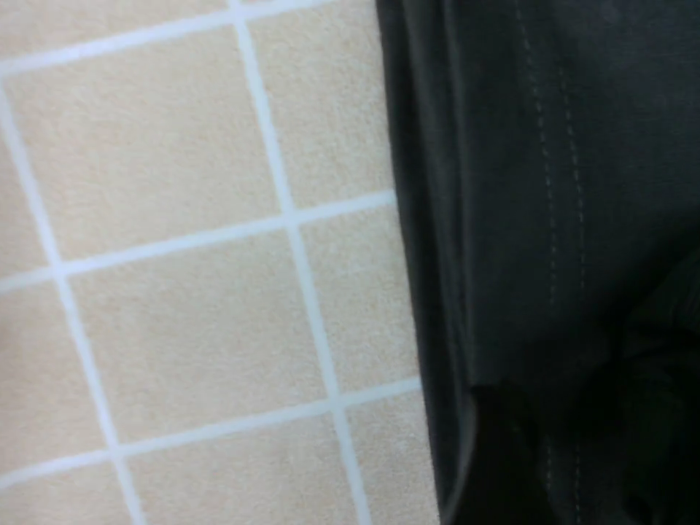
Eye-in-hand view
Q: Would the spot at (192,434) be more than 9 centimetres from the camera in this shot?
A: Yes.
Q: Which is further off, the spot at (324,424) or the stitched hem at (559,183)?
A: spot at (324,424)
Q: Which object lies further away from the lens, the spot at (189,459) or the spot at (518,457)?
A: spot at (189,459)
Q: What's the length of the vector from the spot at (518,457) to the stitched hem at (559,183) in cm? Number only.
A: 6.3
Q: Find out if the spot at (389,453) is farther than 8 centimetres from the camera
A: Yes.
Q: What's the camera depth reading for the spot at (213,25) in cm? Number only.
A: 14.9
